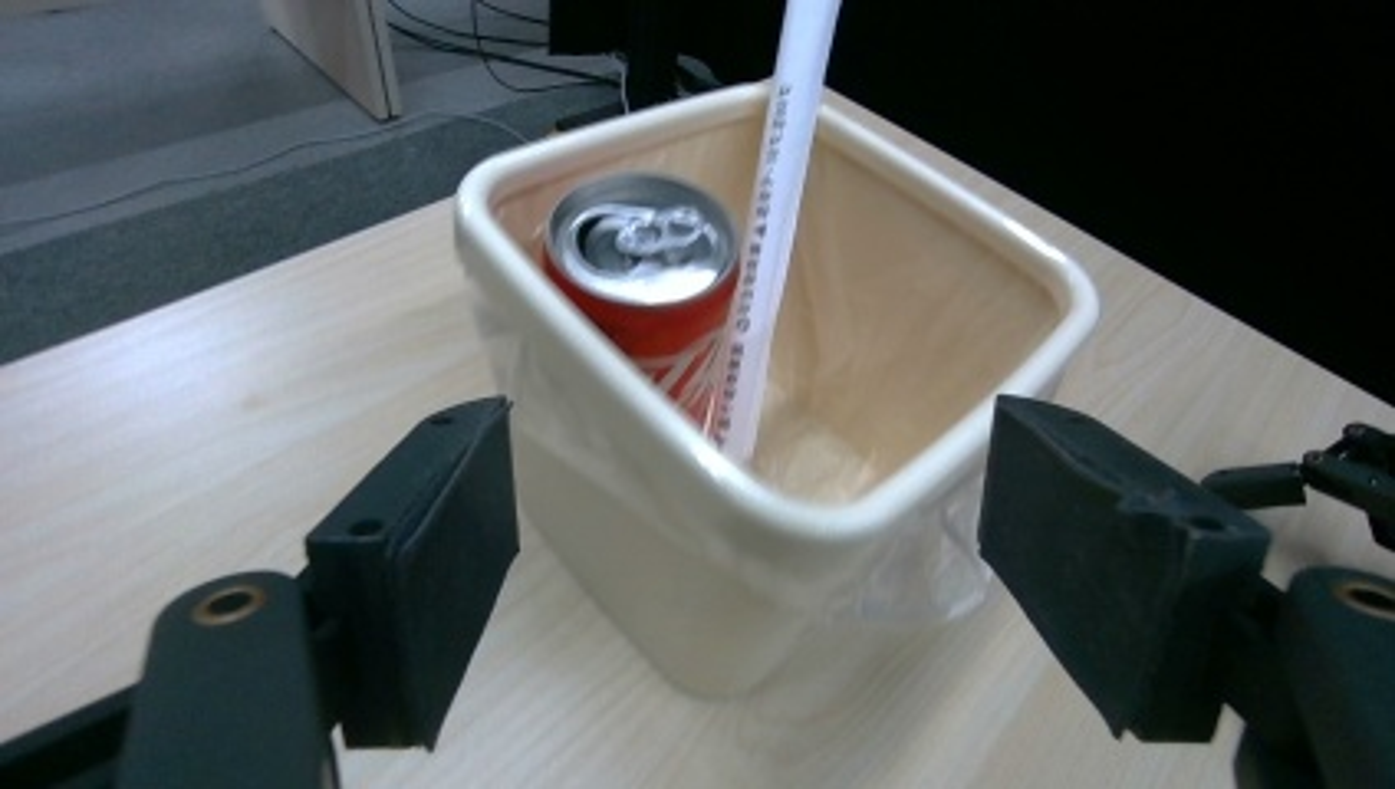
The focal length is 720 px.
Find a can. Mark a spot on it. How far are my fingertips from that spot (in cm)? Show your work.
Where the fingertips would meet: at (758, 442), depth ≈ 11.4 cm
Can: at (653, 274), depth ≈ 19.3 cm
Forward = object depth - fingertip depth = 19.3 - 11.4 = 7.9 cm
Right of the fingertips ≈ -2.2 cm
Down from the fingertips ≈ -4.0 cm
Total distance = √(forward² + right² + down²) = √(7.9² + (-2.2)² + (-4.0)²) = 9.1 cm
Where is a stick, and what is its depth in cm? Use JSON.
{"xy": [774, 231], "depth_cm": 23.5}
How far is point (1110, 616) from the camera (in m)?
0.075
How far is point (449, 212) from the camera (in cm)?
43.5
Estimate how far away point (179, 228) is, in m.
1.298
